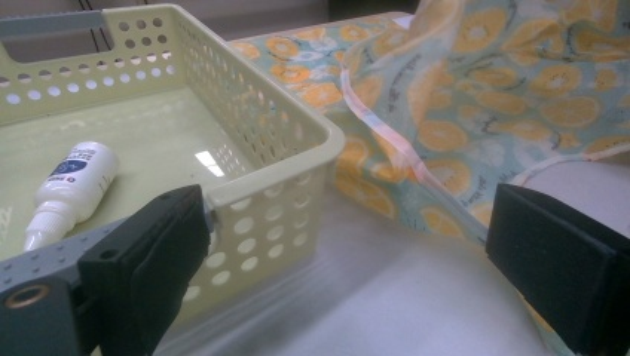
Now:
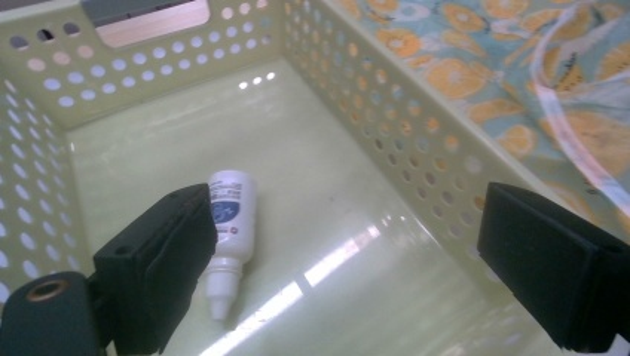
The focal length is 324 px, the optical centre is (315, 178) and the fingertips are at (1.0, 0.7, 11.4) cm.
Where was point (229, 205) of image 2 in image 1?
[74, 163]
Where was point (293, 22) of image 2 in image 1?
[191, 56]
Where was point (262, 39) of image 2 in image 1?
[166, 69]
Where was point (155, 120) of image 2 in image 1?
[58, 127]
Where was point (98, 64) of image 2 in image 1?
[3, 76]
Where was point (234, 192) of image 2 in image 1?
[85, 155]
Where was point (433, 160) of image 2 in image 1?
[273, 136]
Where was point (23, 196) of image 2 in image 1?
out of view
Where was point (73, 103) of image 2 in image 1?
out of view
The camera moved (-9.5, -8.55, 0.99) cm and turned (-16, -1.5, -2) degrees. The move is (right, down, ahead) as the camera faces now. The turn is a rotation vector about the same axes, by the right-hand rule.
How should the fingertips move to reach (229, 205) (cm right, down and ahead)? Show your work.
Match in image 1: (74, 163)
Lens distortion: small
Corrected for the turn = (74, 163) rotated by (16, 1.5, 2) degrees = (76, 61)
Shift in x = 76 - 229 = -153 px
Pixels from centre = 76 - 315 = -239 px
Depth = (focal length · move right - pixels from centre · move ahead) / shift = (324 · (-9.5) - (-239) · 0.99) / (-153) = (-3078 - (-236.61)) / (-153) = -2841.39 / (-153) = 18.6 cm
Right of the camera = (x - centre x) · depth / focal length = (229 - 315) · 18.6 / 324 = -4.9 cm
Down from the camera = (y - centre y) · depth / focal length = (205 - 178) · 18.6 / 324 = 1.6 cm
Offset = (right, down, depth) - fingertips = (-4.9, 1.6, 18.6) - (1.0, 0.7, 11.4) = (-5.9, 0.9, 7.2) cm
If I closed now, would that point be between the fingertips? no
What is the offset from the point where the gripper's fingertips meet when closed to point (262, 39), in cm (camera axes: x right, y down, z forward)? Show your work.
Match in image 1: (166, 69)
Lens distortion: small
Corrected for the turn = (166, 69) rotated by (16, 1.5, 2) degrees = (161, -49)
Shift in x = 161 - 262 = -101 px
Pixels from centre = 161 - 315 = -154 px
Depth = (focal length · move right - pixels from centre · move ahead) / shift = (324 · (-9.5) - (-154) · 0.99) / (-101) = (-3078 - (-152.46)) / (-101) = -2925.54 / (-101) = 29.0 cm
Right of the camera ≈ -4.8 cm
Down from the camera ≈ -12.6 cm
Offset = (right, down, depth) - fingertips = (-4.8, -12.6, 29.0) - (1.0, 0.7, 11.4) = (-5.8, -13.3, 17.6) cm
If I closed now, would that point be between the fingertips? no
